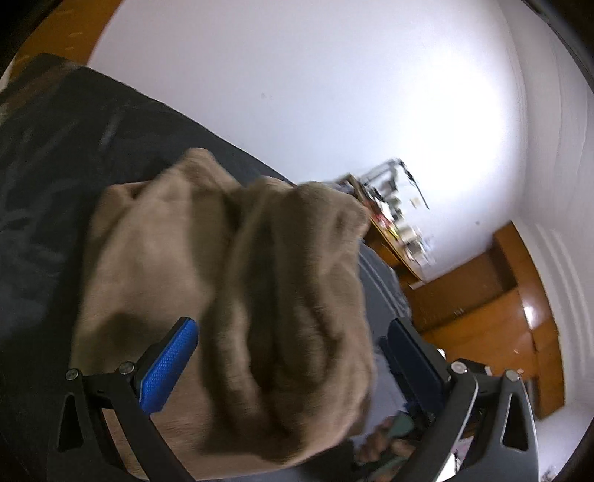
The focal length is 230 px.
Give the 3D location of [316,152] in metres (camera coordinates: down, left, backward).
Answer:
(-0.763, -0.186, -1.669)

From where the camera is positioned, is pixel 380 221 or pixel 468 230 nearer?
pixel 380 221

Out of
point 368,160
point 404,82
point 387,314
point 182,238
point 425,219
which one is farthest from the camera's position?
point 425,219

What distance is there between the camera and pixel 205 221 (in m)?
0.21

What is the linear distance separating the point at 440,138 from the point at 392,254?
1160mm

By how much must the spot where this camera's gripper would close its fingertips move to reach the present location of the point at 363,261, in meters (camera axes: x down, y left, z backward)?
(-0.003, -0.190, -0.466)

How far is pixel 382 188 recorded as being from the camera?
6.296 feet

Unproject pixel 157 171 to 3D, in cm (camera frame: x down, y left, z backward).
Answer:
(-9.5, 16.3, -22.7)

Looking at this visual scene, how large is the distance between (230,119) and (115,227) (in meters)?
1.54

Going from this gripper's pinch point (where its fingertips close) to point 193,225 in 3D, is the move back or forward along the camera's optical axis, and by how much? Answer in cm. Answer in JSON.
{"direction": "forward", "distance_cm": 6.7}

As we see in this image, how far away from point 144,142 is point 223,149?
14.8cm

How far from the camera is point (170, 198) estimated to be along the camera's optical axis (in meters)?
0.19

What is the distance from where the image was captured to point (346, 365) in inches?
5.18

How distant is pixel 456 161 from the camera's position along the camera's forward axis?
170.6 centimetres

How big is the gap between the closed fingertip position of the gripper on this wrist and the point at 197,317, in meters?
0.08

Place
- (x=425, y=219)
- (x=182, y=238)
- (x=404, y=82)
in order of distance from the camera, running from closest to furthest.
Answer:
1. (x=182, y=238)
2. (x=404, y=82)
3. (x=425, y=219)

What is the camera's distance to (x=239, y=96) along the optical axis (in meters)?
1.23

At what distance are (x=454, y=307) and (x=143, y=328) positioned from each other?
426.6 cm

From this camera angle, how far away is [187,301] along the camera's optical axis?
6.30 inches

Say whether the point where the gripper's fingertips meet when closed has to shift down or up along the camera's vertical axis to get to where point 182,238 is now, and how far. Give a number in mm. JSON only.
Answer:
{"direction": "up", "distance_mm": 45}

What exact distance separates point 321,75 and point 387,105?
1.784ft

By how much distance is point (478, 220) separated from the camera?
246.3 cm

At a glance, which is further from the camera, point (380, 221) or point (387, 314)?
point (380, 221)

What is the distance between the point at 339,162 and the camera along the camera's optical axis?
69.10 inches

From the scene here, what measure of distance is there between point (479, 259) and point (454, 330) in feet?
4.49

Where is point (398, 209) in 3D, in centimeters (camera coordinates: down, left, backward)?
(-42.0, -107.9, -214.3)

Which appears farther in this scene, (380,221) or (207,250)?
(380,221)
